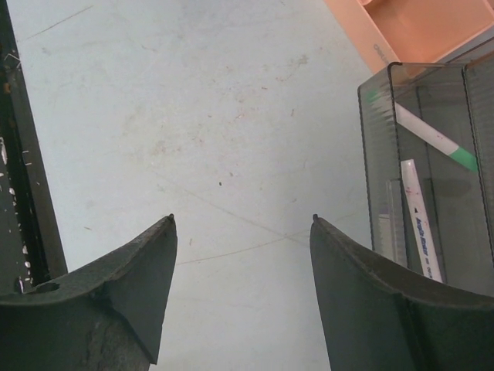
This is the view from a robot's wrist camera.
Suppose a toy car drives from the green-tipped white pen seen at (x=408, y=120) straight to the photo's left side. Does it have to cross the middle of the photo? Answer in JSON.
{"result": "yes"}

Reading the photo as a north-up map, which of the white marker seen at (x=422, y=229) or the green-tipped white pen seen at (x=408, y=120) would you reach first when walking in from its southern edge? Answer in JSON.
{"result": "the white marker"}

